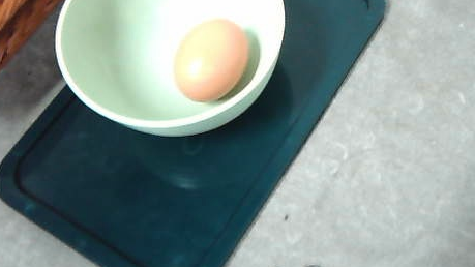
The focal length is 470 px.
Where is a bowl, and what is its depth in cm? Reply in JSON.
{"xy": [129, 11], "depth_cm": 31.3}
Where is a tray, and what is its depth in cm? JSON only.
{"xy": [158, 209], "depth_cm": 30.0}
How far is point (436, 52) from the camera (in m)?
0.33
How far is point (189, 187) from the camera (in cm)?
30.4
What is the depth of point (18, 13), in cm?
31.9
